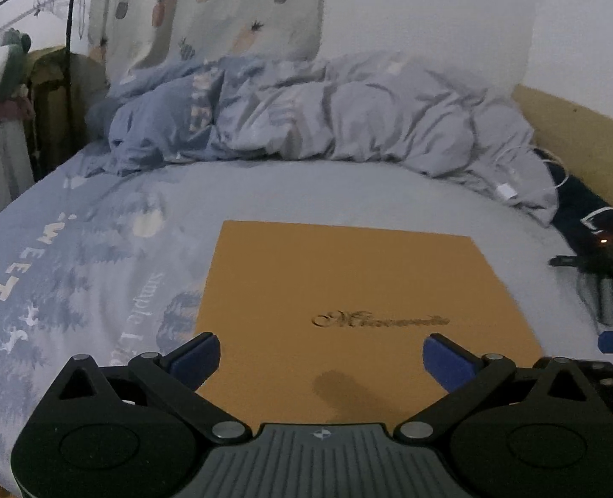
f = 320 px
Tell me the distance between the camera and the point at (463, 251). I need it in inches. 13.1
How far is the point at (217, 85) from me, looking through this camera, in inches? 34.6
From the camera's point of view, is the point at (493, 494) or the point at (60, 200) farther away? point at (60, 200)
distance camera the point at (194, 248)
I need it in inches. 19.3
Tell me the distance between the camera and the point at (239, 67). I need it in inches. 43.0
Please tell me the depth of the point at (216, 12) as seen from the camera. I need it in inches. 41.8
